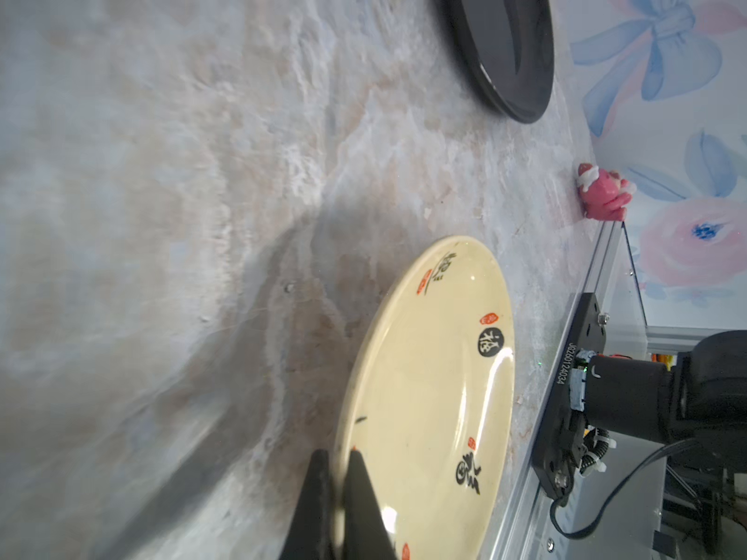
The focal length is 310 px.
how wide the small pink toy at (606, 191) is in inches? About 2 in.
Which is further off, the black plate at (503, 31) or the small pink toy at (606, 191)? The small pink toy.
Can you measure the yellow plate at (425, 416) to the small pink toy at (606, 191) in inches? About 13 in.
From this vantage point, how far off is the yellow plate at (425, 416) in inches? About 6 in.
